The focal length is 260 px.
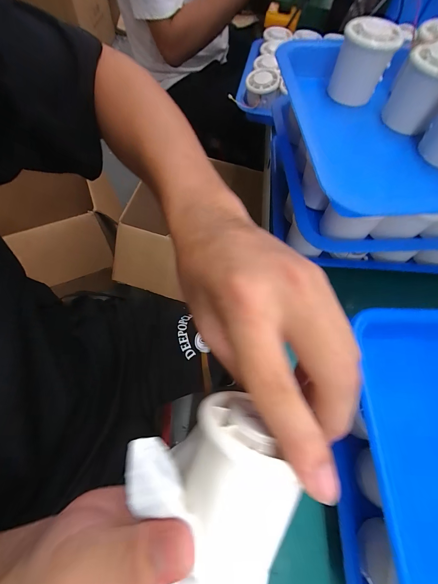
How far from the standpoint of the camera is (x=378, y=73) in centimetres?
28.4

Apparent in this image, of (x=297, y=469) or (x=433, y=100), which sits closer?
(x=297, y=469)

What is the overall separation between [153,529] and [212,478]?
35 millimetres

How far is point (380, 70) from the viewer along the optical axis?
28.1cm

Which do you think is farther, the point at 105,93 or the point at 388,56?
the point at 388,56

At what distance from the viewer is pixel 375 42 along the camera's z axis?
0.851 feet

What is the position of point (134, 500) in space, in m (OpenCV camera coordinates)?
(-0.039, 0.096, 0.118)

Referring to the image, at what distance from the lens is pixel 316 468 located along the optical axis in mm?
95

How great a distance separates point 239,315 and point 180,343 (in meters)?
0.377

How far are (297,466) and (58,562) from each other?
11.2 centimetres

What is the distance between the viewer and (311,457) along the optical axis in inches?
3.74

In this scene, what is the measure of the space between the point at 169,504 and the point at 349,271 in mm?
308

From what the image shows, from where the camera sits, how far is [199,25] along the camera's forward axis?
627mm

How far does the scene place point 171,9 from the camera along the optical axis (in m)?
0.615

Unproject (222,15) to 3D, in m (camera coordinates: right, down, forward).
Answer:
(0.008, -0.656, 0.610)

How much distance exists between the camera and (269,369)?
0.106 m

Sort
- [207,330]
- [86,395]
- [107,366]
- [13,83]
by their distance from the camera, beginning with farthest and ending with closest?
[107,366], [86,395], [13,83], [207,330]

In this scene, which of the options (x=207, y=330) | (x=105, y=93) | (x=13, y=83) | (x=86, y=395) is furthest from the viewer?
(x=86, y=395)

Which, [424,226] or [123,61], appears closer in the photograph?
[123,61]

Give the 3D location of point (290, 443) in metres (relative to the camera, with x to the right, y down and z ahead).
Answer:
(0.027, 0.057, 0.097)

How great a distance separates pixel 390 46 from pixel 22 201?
93.3 centimetres

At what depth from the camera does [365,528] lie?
0.227 meters

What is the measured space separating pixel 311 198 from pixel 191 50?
0.687 m
